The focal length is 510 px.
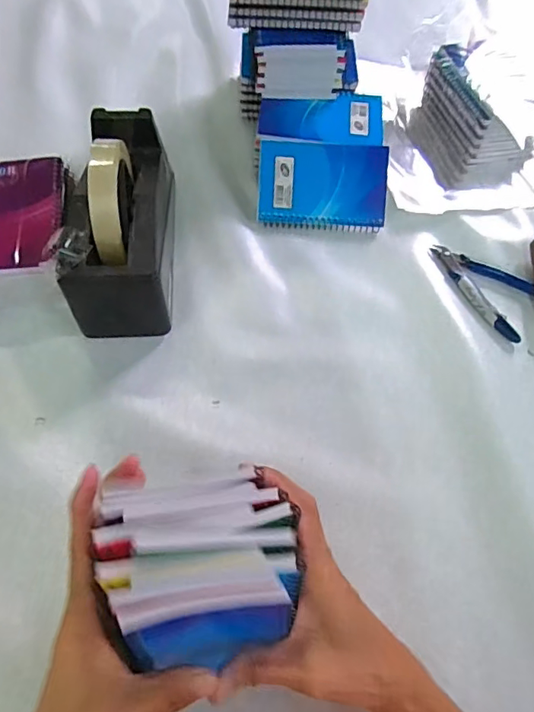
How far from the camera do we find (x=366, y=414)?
0.430 m

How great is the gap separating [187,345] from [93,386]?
0.087m

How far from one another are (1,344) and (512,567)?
0.452 m

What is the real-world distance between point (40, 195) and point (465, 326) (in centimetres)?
40.8

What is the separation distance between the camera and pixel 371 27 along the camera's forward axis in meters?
0.663

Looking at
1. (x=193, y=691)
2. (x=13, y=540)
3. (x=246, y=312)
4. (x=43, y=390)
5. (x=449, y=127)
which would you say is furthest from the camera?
(x=449, y=127)

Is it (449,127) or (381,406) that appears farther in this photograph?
(449,127)

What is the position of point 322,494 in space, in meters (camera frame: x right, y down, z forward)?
(0.043, 0.108, 0.394)

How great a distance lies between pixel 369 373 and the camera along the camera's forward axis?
1.472ft

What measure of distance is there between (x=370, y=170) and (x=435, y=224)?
0.091 meters

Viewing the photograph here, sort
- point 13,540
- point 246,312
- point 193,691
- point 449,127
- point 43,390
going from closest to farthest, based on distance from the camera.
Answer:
point 193,691 → point 13,540 → point 43,390 → point 246,312 → point 449,127

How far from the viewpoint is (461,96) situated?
575 millimetres

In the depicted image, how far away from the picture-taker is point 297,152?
51.8cm

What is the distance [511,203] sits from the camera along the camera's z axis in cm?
56.6

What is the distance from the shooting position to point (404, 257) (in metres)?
0.514

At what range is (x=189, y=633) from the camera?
0.900 ft

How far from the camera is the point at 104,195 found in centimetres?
38.3

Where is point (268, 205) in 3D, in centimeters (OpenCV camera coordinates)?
(0.2, -15.5, 52.0)

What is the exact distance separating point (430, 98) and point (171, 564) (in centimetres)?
61.8

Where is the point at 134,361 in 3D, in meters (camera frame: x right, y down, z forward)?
(-0.116, 0.005, 0.445)

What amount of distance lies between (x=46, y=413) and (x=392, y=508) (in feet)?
0.946

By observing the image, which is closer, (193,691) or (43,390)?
(193,691)
